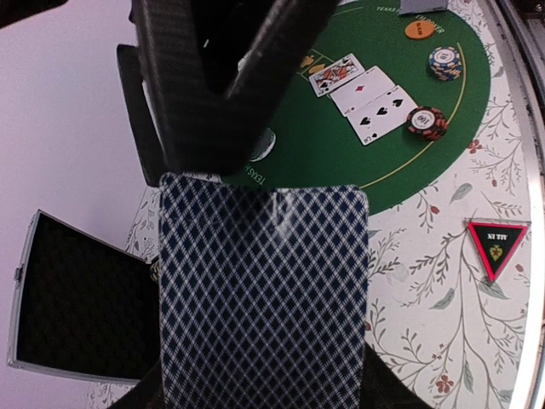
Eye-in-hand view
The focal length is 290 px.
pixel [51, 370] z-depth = 21 cm
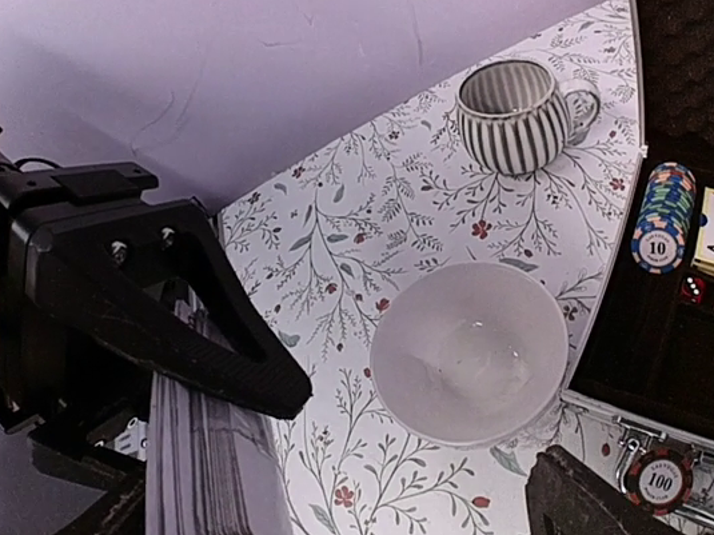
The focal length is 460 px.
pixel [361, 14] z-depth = 50 cm
